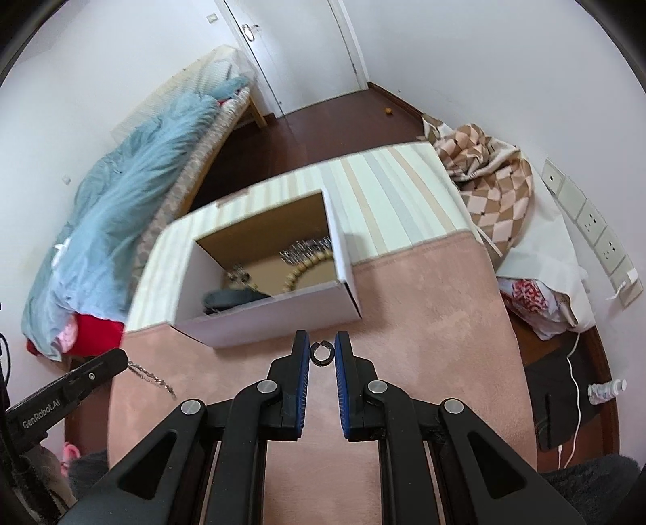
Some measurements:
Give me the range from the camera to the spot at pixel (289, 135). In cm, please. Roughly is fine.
I'd estimate 167 cm.
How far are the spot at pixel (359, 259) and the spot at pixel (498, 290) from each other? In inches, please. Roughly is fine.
Close to 6 in.
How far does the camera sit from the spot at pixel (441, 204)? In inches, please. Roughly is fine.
Approximately 11 in.
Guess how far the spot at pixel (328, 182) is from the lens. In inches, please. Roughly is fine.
Looks like 15 in.
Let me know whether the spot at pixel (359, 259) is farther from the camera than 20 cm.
Yep.
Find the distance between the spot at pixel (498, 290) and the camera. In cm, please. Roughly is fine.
About 20 cm from the camera.
